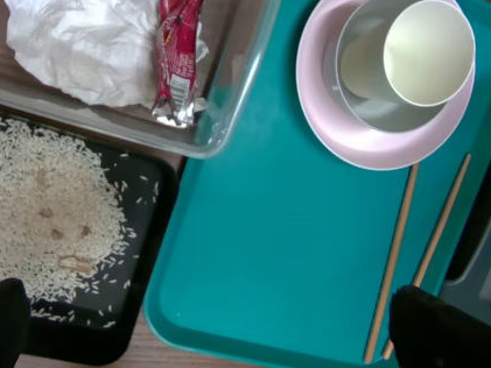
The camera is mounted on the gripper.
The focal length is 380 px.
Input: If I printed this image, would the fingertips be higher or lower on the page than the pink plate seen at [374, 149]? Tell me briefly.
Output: In the image, the fingertips appear lower than the pink plate seen at [374, 149].
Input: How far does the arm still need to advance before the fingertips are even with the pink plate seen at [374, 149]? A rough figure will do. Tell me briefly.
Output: 27 centimetres or so.
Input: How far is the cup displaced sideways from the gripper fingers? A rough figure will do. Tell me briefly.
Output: Close to 15 centimetres to the right.
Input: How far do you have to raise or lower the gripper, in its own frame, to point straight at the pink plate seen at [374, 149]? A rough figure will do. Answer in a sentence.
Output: It's 8 centimetres down.
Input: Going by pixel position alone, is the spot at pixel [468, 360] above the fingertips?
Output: No.
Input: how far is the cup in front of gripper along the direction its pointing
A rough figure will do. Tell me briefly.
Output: 21 centimetres more.
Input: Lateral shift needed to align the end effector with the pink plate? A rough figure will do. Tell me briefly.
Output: Something like 16 centimetres to the right.
